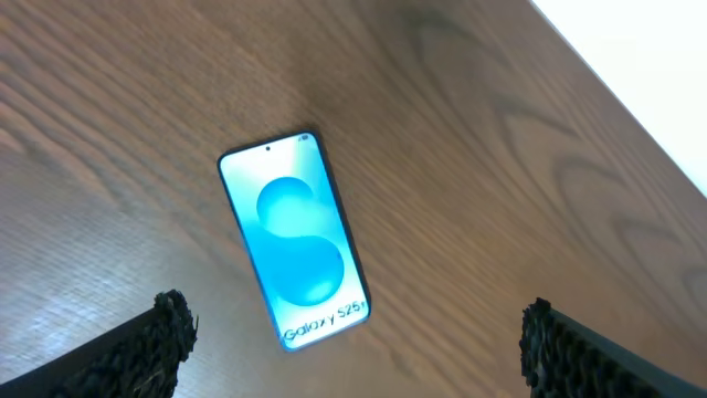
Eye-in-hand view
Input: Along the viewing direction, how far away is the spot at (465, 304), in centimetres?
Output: roughly 33.4 cm
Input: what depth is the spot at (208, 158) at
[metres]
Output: roughly 0.258 m
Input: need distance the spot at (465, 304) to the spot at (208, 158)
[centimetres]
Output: roughly 25.6 cm
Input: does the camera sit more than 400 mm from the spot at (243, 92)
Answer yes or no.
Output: no
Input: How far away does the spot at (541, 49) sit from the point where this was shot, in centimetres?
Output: roughly 34.7 cm
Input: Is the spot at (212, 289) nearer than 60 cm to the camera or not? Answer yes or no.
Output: yes
